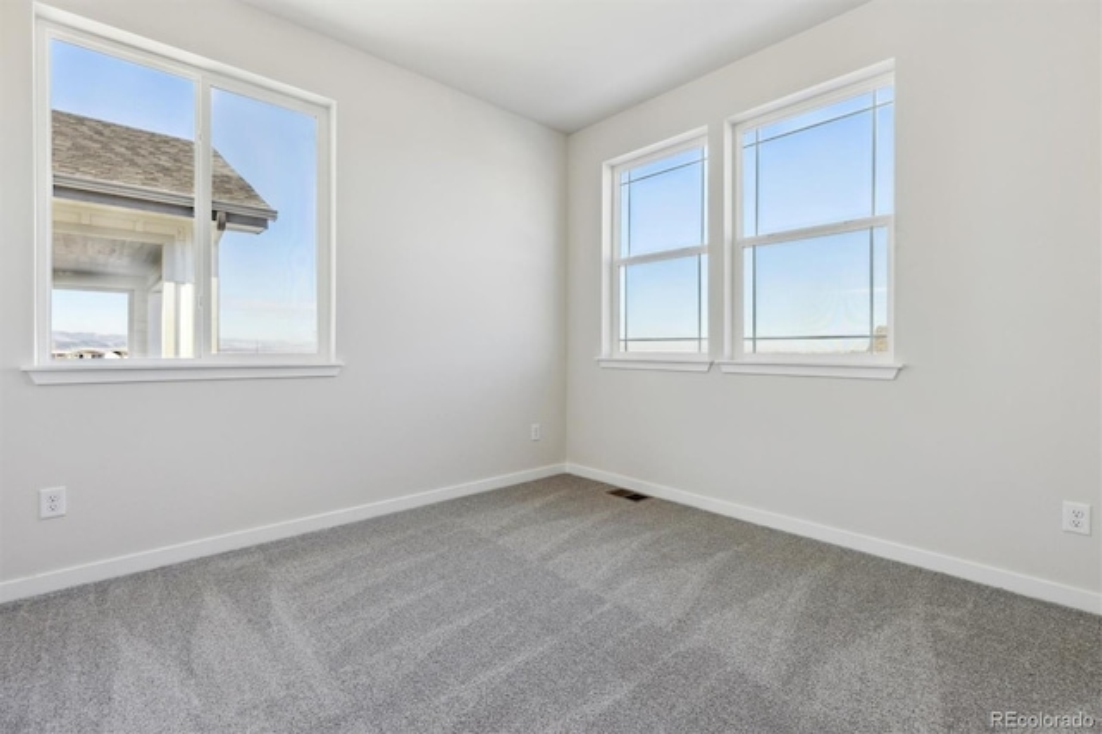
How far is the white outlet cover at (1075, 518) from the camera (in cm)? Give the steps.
Edge pixels: (1076, 502), (1076, 534)
Physical size ≈ 12.6 cm
Size in pixels = 534 - 502 = 32 px
Focal length ≈ 530 px
Depth = focal length × physical size / size in pixels = 530 × 12.6 / 32 = 208.7 cm
